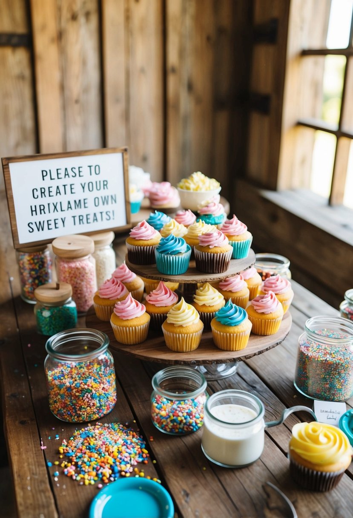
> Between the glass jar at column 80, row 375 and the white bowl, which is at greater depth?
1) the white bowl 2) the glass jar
1
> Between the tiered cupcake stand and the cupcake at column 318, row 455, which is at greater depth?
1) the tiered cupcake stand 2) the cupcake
1
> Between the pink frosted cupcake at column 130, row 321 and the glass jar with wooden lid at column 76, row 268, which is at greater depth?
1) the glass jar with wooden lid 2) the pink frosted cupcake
1
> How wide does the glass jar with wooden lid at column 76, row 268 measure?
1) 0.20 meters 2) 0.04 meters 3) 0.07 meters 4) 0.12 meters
3
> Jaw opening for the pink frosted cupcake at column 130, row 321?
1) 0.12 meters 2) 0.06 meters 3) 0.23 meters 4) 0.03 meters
2
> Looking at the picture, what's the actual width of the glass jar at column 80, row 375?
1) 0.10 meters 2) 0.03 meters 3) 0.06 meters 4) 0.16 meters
1
